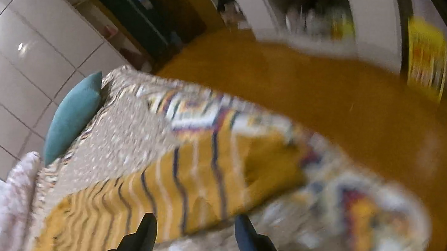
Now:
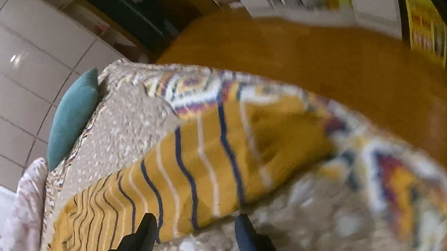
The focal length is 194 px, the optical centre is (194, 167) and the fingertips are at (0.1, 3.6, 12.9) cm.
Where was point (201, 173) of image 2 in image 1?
[193, 189]
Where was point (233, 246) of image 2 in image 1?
out of view
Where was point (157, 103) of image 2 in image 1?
[158, 119]
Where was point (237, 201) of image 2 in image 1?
[220, 215]
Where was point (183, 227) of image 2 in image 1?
[173, 232]
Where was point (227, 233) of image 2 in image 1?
[210, 240]
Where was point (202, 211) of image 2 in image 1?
[190, 220]
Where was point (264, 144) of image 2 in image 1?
[248, 169]
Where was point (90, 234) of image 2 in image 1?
[84, 232]
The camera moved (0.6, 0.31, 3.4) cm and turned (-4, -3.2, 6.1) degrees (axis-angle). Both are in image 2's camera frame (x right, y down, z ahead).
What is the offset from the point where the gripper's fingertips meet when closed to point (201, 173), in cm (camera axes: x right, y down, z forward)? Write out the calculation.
In image 1: (193, 189)
Lens distortion: small
Corrected for the turn = (193, 189) rotated by (4, 3.2, -6.1) degrees = (205, 175)
Parallax in x = 205 - 201 = 4 px, too small to triangulate
Estimated depth ~ 16.5 cm
Right of the camera = (x - centre x) * depth / focal length = (201 - 194) * 16.5 / 194 = 0.6 cm
Down from the camera = (y - centre y) * depth / focal length = (173 - 167) * 16.5 / 194 = 0.5 cm
Offset = (right, down, depth) - fingertips = (0.6, 0.5, 16.5) - (0.1, 3.6, 12.9) = (0.5, -3.1, 3.6) cm
Would the fingertips close on that exact spot? no
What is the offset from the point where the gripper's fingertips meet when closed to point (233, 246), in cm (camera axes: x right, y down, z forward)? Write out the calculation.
In image 1: out of view, so can't triangulate
Estimated depth ~ 14.1 cm
Right of the camera ~ 3.1 cm
Down from the camera ~ 6.2 cm
Offset = (right, down, depth) - fingertips = (3.1, 6.2, 14.1) - (0.1, 3.6, 12.9) = (3.0, 2.6, 1.2) cm
Would the fingertips close on that exact spot? no
